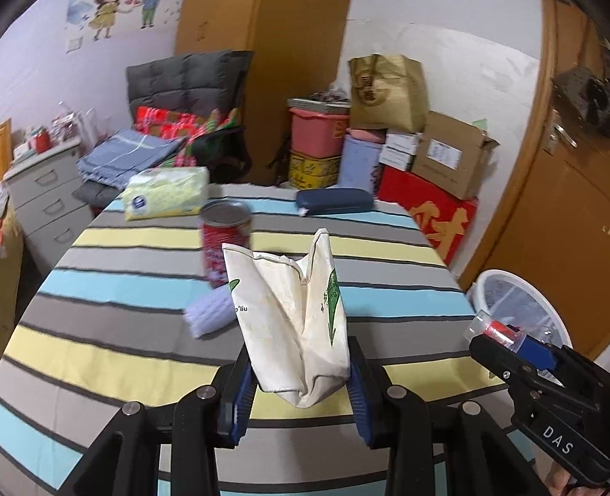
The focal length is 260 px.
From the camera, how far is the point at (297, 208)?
around 16.7 inches

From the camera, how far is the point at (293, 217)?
around 15.8 inches

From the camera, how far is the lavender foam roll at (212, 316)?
around 7.9 inches

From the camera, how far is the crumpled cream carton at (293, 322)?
around 4.3 inches

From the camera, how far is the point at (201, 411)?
around 2.4 inches

